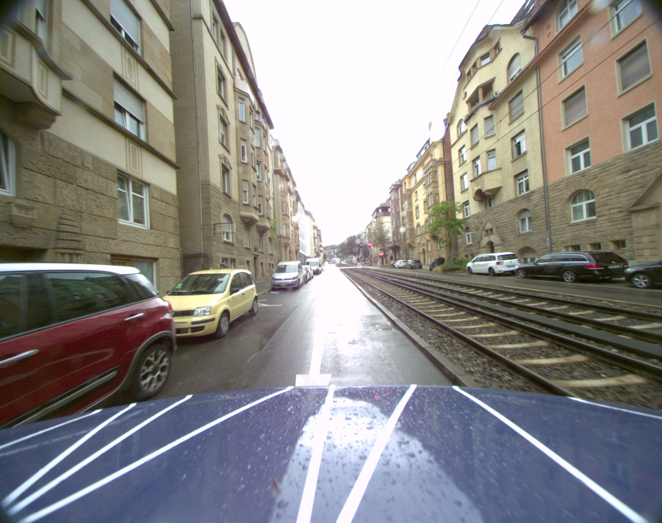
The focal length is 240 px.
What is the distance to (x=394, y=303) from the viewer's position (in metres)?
9.33

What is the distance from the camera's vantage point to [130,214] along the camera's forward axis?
28.3 ft

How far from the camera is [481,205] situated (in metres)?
25.6

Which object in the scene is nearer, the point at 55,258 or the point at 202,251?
the point at 55,258

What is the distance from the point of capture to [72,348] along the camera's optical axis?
6.86 feet

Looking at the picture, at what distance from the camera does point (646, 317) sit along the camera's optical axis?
5569 mm

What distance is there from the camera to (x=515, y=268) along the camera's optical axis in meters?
16.2

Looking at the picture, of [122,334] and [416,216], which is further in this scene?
[416,216]

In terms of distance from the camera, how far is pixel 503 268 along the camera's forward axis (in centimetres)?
1622

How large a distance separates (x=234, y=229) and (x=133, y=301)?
580 inches

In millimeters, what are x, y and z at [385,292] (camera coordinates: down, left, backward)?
(1726, -3037, -13182)

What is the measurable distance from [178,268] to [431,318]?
10447 mm

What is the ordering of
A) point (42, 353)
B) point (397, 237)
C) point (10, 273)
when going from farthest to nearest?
1. point (397, 237)
2. point (10, 273)
3. point (42, 353)

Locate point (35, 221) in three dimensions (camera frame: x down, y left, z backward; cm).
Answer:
(-92, 686, -562)

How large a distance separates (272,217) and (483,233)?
76.2 feet

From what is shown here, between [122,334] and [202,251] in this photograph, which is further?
[202,251]

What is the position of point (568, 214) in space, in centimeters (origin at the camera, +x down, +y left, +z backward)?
(-321, -1615, -1619)

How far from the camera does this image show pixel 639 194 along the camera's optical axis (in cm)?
1240

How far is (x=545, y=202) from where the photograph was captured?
1790 centimetres

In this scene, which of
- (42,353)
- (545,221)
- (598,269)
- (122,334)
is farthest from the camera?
(545,221)

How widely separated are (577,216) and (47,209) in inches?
1017

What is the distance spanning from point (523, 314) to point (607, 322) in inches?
64.6

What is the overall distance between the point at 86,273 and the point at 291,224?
3550cm
